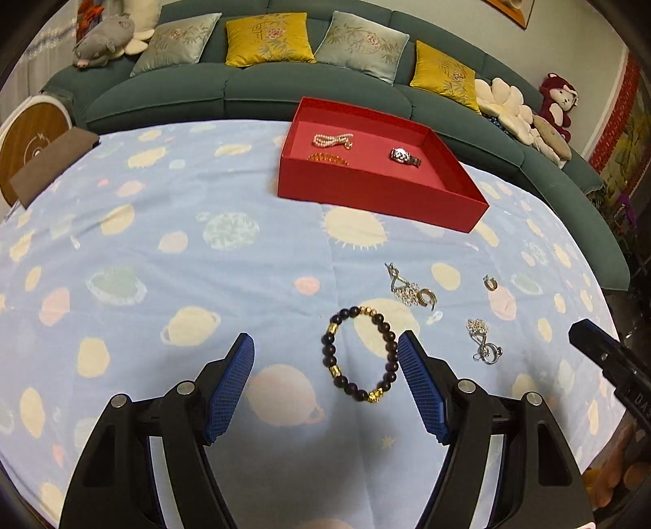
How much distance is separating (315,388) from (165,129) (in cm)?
45.6

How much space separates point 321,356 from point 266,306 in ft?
0.17

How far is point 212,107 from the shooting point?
0.72 metres

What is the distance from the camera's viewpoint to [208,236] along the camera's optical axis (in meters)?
0.21

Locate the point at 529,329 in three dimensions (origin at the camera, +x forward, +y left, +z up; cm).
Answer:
(20.7, -22.9, -7.1)

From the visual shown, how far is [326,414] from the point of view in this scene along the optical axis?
0.448 ft

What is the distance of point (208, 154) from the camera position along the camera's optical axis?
0.29m

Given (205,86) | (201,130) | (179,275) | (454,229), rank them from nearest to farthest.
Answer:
(179,275)
(454,229)
(201,130)
(205,86)

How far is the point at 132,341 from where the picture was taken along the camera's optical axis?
5.29 inches

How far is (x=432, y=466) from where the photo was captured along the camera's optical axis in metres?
0.12

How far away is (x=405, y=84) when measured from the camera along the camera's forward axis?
1050 millimetres

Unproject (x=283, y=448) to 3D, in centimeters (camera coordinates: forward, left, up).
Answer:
(11.9, 2.5, -10.8)

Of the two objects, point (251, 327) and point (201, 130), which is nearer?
point (251, 327)

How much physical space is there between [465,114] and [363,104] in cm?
52.8

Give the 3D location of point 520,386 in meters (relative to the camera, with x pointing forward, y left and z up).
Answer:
(0.163, -0.183, -0.112)

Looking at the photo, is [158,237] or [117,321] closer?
[117,321]

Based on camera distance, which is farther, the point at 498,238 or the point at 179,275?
the point at 498,238

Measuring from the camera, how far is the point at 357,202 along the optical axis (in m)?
0.26

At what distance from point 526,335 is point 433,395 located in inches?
8.89

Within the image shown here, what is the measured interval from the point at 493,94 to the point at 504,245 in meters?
1.52

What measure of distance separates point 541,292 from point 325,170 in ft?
1.06

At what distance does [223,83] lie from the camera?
2.255 ft

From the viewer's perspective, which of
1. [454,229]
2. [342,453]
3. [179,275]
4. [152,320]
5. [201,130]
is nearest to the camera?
[342,453]
